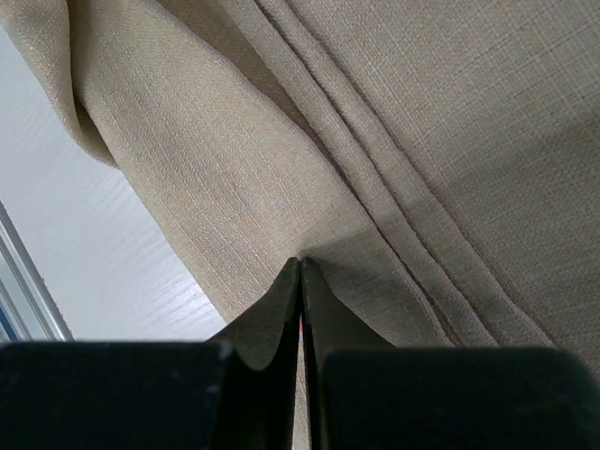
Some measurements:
Report the depth value at the napkin at pixel (451, 116).
A. 21.4 cm B. 40.6 cm C. 11.2 cm
Answer:
C
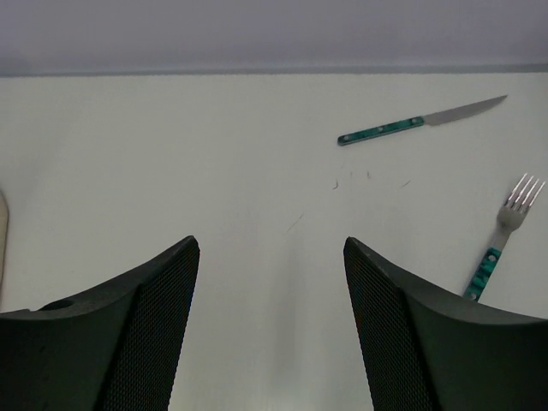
Report the depth value at the knife at pixel (419, 120).
A. 186.3 cm B. 114.8 cm C. 70.7 cm D. 43.6 cm
Answer:
D
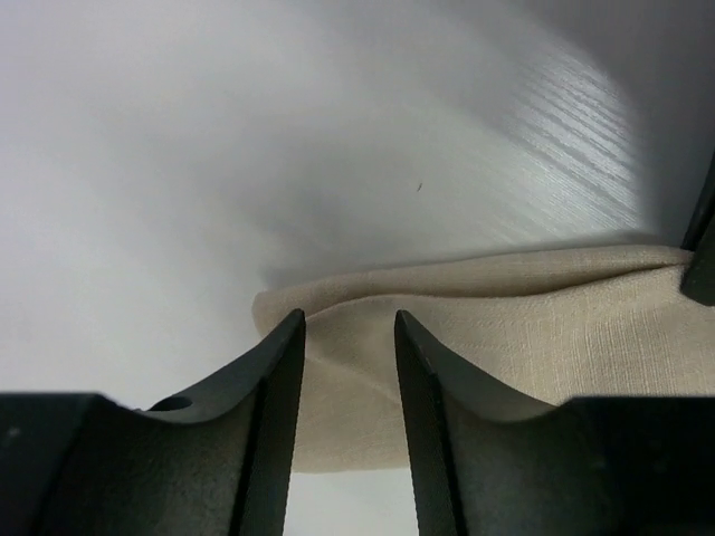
Report the depth value at the napkin at pixel (536, 324).
A. 15.0 cm B. 8.5 cm C. 4.8 cm
Answer:
A
